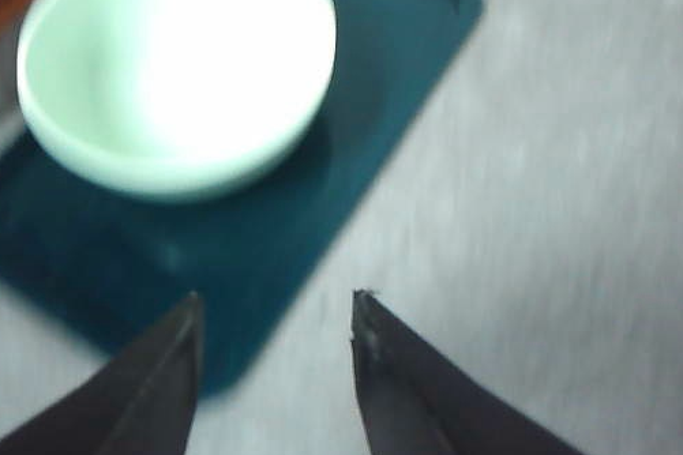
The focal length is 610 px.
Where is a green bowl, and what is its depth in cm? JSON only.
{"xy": [176, 51], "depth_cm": 31.3}
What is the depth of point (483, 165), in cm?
29.0
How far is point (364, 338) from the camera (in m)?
0.10
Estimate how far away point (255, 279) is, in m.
0.27
